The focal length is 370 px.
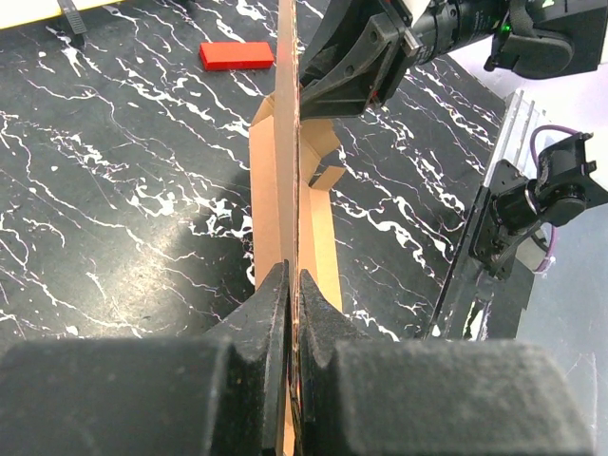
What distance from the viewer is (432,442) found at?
2.9cm

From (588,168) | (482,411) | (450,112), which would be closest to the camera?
(482,411)

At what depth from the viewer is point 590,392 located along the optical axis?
507 millimetres

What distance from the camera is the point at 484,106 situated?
631mm

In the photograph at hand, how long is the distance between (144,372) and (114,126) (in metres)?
0.394

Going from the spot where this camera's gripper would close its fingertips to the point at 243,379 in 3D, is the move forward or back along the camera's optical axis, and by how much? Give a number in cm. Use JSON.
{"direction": "back", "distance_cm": 10.6}

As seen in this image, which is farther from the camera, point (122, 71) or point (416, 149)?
point (416, 149)

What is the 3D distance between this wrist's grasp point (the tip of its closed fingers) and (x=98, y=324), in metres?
0.236

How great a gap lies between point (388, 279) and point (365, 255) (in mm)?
40

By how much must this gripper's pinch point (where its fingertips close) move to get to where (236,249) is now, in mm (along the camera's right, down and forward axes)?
(-60, 0, 227)

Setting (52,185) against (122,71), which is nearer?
(52,185)

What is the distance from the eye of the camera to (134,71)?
1.301 feet

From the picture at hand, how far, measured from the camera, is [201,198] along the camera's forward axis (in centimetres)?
38.0

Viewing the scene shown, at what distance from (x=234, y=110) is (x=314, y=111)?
135 millimetres

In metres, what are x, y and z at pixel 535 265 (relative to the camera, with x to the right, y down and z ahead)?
(0.354, 0.052, 0.548)

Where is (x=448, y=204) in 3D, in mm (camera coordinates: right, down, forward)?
(211, -36, 517)

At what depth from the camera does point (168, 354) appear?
0.033 meters

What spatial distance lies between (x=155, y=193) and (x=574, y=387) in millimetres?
587

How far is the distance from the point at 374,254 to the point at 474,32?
0.241 metres

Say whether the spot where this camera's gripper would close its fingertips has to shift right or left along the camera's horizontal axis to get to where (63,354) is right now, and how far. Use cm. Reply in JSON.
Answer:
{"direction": "left", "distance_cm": 1.9}

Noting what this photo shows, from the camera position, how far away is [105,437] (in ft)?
0.094

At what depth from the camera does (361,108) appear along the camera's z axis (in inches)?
13.42

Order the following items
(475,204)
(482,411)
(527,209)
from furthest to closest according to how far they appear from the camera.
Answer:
(475,204), (527,209), (482,411)

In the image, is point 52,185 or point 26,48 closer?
point 52,185

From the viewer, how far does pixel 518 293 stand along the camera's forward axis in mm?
514

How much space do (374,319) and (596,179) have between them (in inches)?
11.49

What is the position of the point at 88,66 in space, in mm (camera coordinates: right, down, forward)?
(-215, -169, 379)
